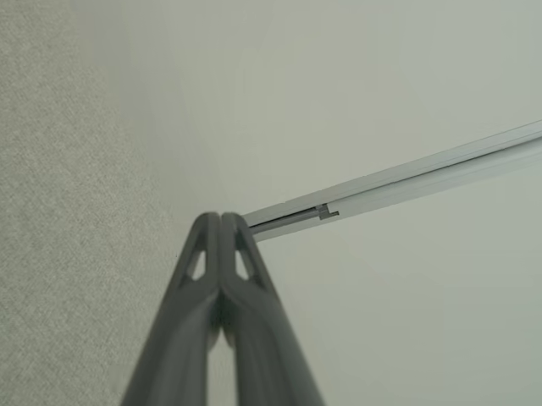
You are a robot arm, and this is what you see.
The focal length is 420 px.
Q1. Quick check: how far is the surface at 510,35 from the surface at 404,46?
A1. The distance is about 148 mm.

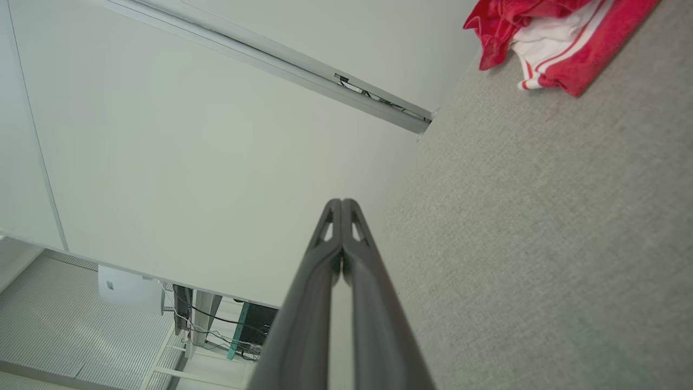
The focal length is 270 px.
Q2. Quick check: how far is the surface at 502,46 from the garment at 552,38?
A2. The distance is about 65 mm.

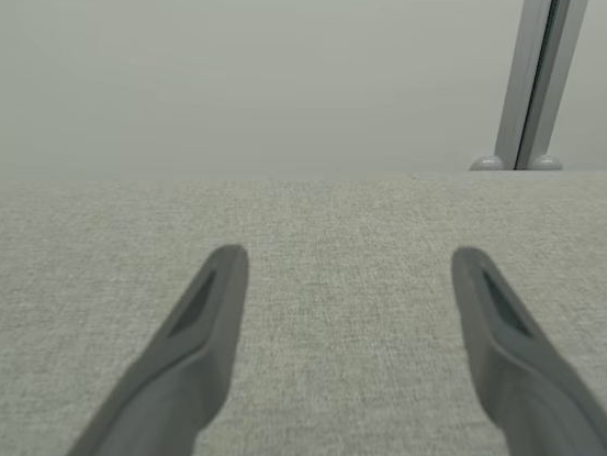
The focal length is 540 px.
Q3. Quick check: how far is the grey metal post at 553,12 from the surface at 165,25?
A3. The distance is about 392 mm.

